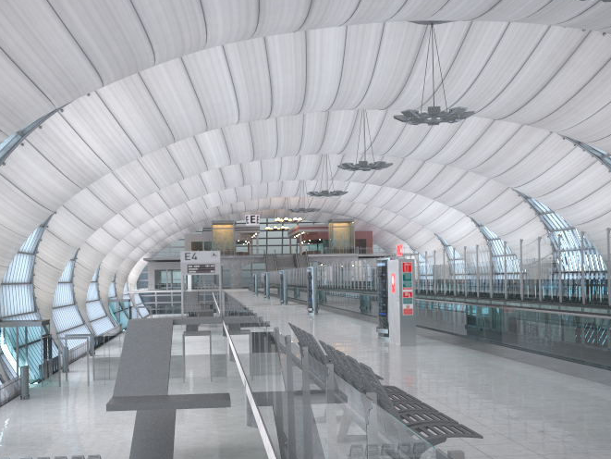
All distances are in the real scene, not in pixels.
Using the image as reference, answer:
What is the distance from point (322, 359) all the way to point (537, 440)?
2.33m

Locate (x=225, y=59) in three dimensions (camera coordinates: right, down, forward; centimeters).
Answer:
(-415, -871, 4255)

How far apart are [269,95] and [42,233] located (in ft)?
80.3

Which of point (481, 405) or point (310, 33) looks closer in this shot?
point (481, 405)

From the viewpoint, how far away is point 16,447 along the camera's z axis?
31.6m

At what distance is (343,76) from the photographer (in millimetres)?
45747

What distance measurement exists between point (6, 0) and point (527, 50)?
2894cm

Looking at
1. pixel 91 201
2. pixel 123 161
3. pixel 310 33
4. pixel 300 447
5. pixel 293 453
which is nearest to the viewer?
pixel 300 447

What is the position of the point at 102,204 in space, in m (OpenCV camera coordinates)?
(-15.76, -1.89, 63.29)

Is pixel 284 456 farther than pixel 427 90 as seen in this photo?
No

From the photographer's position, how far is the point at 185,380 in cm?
5192

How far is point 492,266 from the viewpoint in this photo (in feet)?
64.6

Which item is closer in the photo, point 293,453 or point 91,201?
point 293,453

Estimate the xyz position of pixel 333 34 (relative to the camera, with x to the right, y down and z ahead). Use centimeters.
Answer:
(140, -993, 4249)

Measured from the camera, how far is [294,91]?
4642 cm

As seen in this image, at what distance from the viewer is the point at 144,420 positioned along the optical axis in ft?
95.6

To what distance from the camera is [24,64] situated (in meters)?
26.8

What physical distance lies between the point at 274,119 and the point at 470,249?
41817 mm

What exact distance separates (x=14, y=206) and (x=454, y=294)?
29726 mm

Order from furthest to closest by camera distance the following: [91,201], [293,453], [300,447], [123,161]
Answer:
[91,201], [123,161], [293,453], [300,447]

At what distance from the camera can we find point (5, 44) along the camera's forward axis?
2573 cm

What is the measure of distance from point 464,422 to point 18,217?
41094 mm

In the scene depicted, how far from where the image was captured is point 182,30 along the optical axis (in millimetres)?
29320
